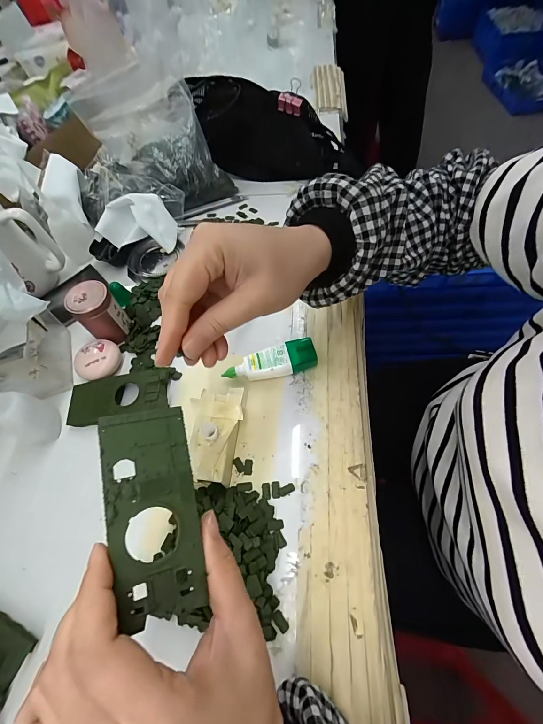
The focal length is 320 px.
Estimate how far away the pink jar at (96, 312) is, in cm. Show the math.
Endpoints: (72, 287), (125, 340)
Real size ≈ 8.4 cm
Apparent size = √((125 − 72)² + (340 − 287)²) = 75 px
Distance from the camera = focal length × real size / apparent size = 320 × 8.4 / 75 = 35.8 cm
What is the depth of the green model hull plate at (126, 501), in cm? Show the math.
Endpoints: (137, 412), (167, 618)
Real size ≈ 11.2 cm
Apparent size = √((167 − 137)² + (618 − 412)²) = 208 px
Distance from the camera = focal length × real size / apparent size = 320 × 11.2 / 208 = 17.2 cm
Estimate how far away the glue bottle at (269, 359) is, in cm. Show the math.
Endpoints: (223, 377), (314, 347)
Real size ≈ 10.1 cm
Apparent size = √((314 − 223)² + (377 − 347)²) = 96 px
Distance from the camera = focal length × real size / apparent size = 320 × 10.1 / 96 = 33.7 cm
